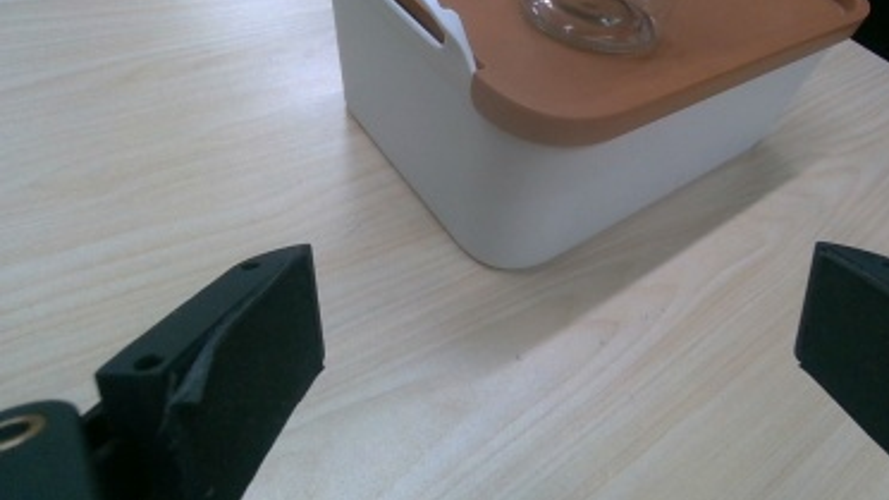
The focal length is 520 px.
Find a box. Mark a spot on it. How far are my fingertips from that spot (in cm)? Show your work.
Where the fingertips would meet: at (551, 264), depth ≈ 11.4 cm
Box: at (538, 135), depth ≈ 16.5 cm
Ahead = object depth - fingertip depth = 16.5 - 11.4 = 5.1 cm
Right of the fingertips ≈ 0.1 cm
Down from the fingertips ≈ -3.8 cm
Straight-line distance = √(ahead² + right² + down²) = √(5.1² + 0.1² + (-3.8)²) = 6.4 cm
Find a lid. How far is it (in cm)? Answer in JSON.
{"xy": [765, 10], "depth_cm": 26.7}
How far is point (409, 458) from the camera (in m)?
0.183
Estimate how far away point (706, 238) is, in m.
0.281
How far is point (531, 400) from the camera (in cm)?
20.5
